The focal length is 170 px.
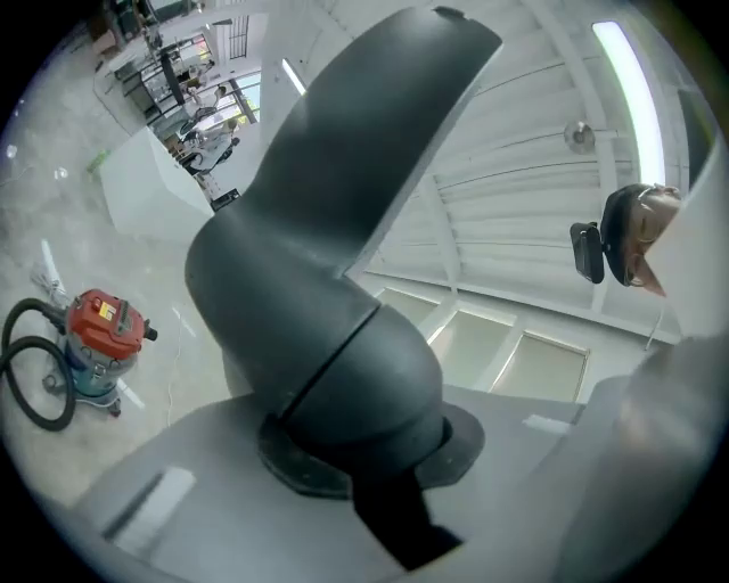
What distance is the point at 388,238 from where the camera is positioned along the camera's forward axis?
3.149 meters
